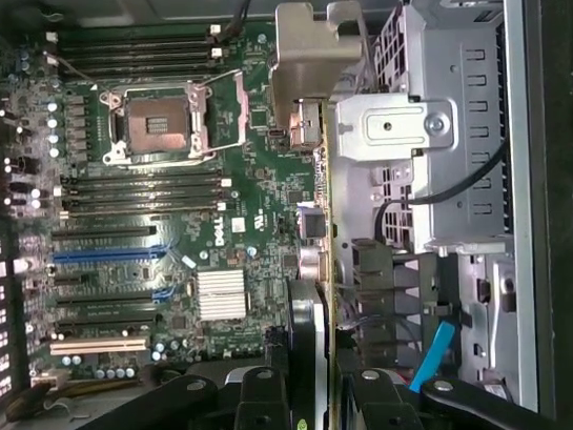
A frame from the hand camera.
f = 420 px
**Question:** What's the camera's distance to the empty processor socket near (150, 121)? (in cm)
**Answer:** 38.1

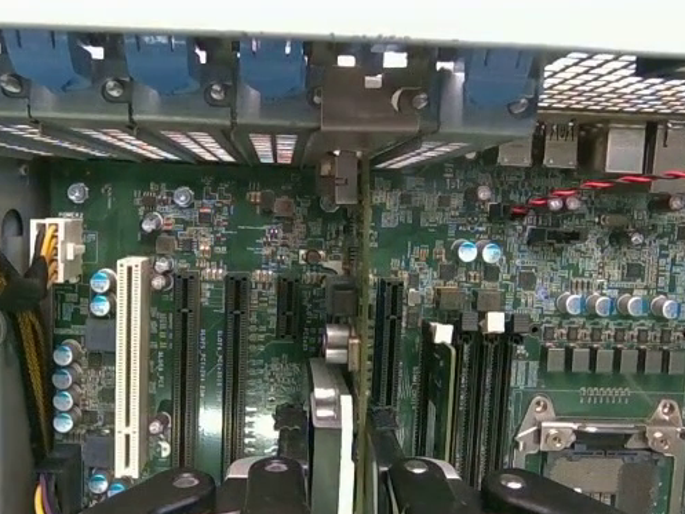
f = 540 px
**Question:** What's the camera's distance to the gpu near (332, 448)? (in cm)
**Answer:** 15.0

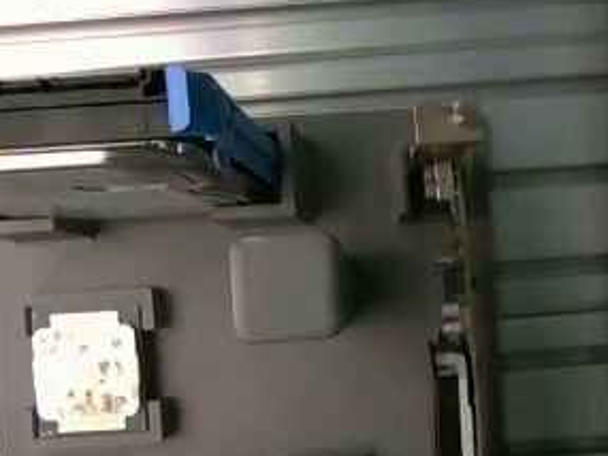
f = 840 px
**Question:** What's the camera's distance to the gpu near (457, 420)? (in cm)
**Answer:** 28.3

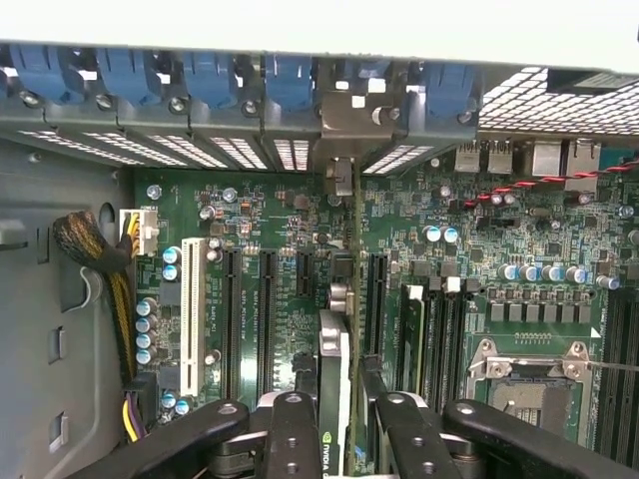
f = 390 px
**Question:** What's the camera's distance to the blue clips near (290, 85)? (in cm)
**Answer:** 9.9

